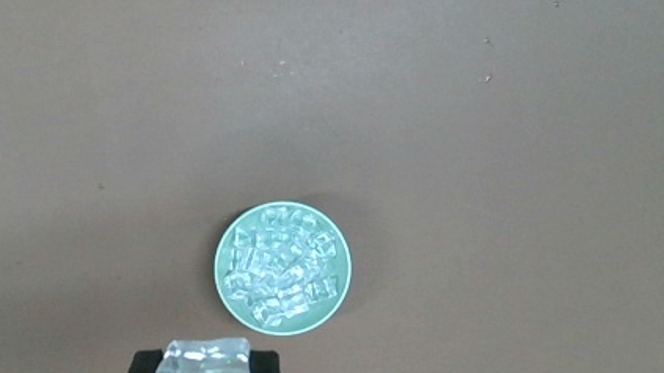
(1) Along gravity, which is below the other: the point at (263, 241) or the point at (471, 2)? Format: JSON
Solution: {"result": "point at (471, 2)"}
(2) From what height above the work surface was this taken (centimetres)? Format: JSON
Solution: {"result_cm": 63.4}
